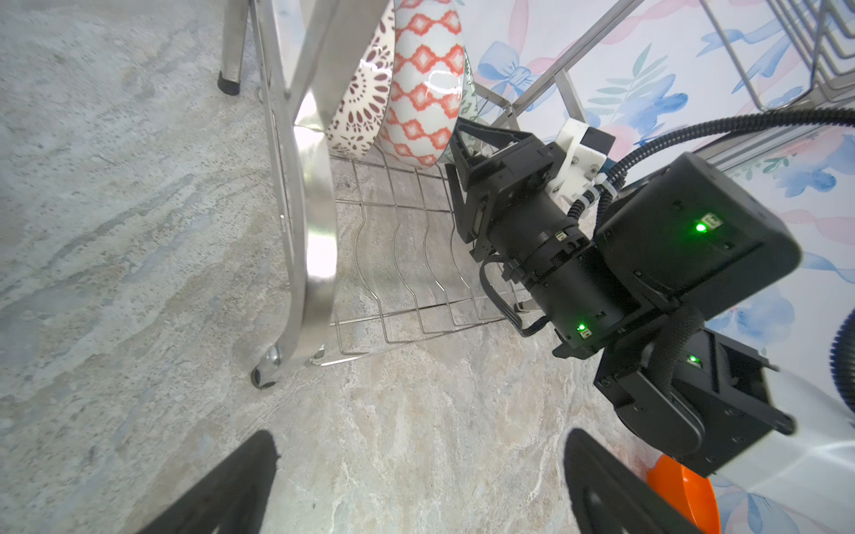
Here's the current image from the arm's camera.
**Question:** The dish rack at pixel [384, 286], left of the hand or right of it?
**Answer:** I'm going with left.

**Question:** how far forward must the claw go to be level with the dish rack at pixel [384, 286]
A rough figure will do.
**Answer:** That'd be 19 centimeters.

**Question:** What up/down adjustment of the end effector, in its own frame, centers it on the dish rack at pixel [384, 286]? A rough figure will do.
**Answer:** It's 5 centimeters down.

